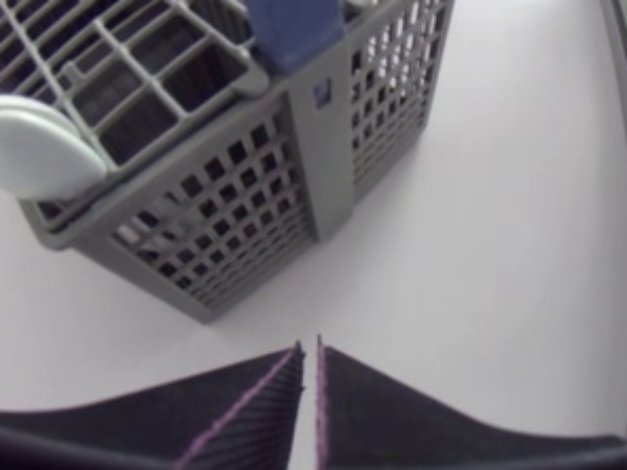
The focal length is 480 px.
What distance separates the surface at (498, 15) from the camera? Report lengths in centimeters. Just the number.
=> 25.8
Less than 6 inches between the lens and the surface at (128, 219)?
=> yes
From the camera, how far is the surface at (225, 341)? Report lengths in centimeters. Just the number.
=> 20.4
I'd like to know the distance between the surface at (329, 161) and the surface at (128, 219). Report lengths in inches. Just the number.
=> 2.9
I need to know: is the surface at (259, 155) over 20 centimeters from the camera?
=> no
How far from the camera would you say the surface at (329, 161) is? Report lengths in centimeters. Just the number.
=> 15.9
